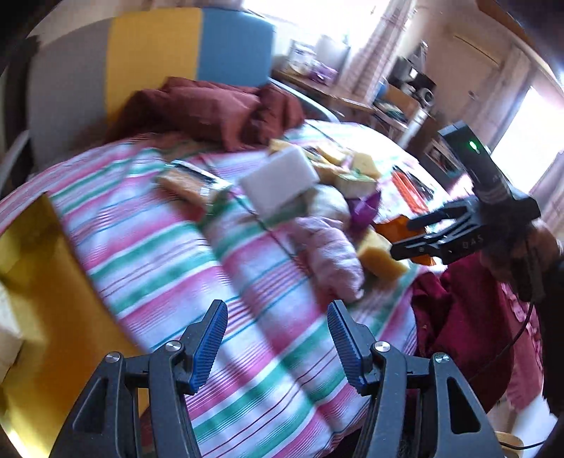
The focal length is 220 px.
**is the white foam block at x=286, y=174 thinner than 4 centimeters across
Write 1 for yes and 0 for no.**
0

**In three-dimensional space, how far apart are the white foam block at x=286, y=174 and the rust-red cloth at x=459, y=307? No need to be exact.**
about 28 centimeters

